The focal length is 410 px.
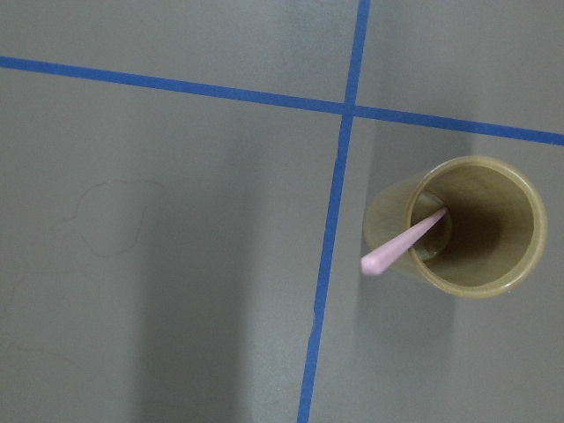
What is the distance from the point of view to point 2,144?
369 mm

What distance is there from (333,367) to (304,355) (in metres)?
0.028

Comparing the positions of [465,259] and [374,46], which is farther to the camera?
[374,46]

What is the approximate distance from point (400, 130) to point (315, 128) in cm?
7.6

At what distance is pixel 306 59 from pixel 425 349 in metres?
0.278

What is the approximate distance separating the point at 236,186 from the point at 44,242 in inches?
7.10

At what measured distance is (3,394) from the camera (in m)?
0.363

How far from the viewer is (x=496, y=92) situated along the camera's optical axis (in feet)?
1.188

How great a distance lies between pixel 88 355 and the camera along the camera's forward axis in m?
0.363

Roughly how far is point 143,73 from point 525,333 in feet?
1.349

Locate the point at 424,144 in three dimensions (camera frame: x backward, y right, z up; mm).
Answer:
(-362, 126, 58)

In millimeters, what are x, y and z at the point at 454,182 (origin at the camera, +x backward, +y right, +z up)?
(-295, 124, 20)

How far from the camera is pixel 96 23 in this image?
36.9 cm

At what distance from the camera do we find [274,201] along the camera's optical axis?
0.364m

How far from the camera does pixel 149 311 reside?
0.363 meters

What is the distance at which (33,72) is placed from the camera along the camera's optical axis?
1.213 ft

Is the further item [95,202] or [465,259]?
[95,202]

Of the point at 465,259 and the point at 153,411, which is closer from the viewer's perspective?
the point at 465,259

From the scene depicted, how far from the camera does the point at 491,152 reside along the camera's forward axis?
1.185ft

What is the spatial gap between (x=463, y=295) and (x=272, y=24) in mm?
279

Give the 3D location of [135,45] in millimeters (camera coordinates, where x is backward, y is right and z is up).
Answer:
(-369, -134, 149)
